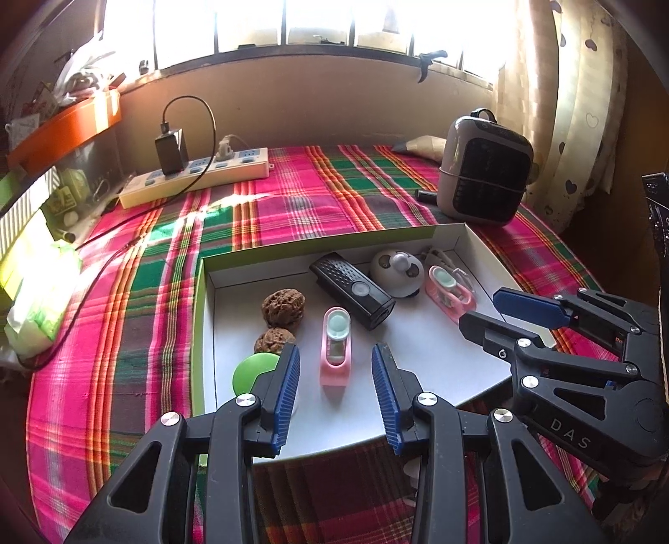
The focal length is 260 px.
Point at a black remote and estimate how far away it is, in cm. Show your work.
Location: (354, 291)
Edge pixels: (318, 259), (385, 318)
Size in the image = √((385 − 318)² + (318 − 259)²) = 89 px
True size ≈ 6.6 cm
Depth = focal length × true size ÷ size in the image = 260 × 6.6 ÷ 89 = 19.3 cm
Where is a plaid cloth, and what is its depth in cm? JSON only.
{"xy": [121, 369], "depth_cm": 14.4}
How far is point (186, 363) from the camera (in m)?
0.16
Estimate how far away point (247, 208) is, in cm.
28.4
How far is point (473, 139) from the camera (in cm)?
21.5
